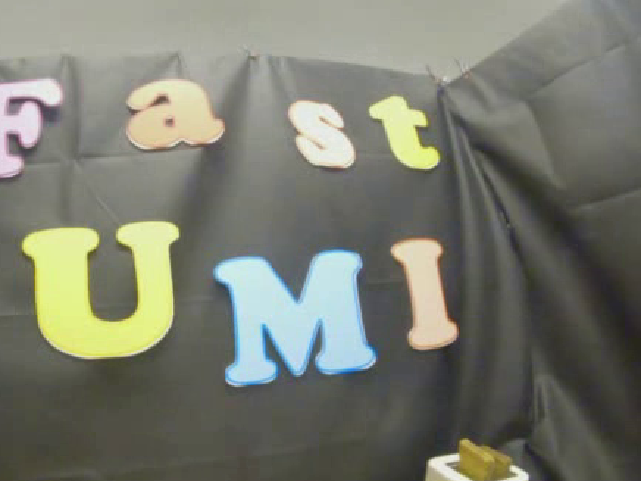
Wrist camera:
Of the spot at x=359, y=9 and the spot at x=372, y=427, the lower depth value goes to the spot at x=372, y=427.
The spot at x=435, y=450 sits 114 centimeters from the camera.
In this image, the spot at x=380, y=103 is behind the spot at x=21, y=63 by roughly 36 centimeters.
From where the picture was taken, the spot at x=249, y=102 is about 129 centimeters away.
